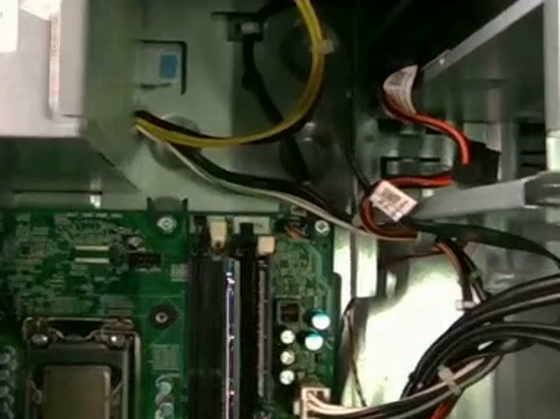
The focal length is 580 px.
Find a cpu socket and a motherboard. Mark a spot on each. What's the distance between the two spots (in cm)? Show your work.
Cpu socket: pixel (82, 361), depth: about 26.4 cm
Motherboard: pixel (5, 364), depth: about 26.1 cm
Gap across the image: about 3.5 cm
Depth gap = 26.4 - 26.1 = 0.3 cm
Total distance = sqrt(gap across the image^2 + depth gap^2) = sqrt(3.5^2 + 0.3^2) = 3.5 cm
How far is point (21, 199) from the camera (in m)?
0.28
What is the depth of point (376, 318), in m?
0.29
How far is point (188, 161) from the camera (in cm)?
26.4
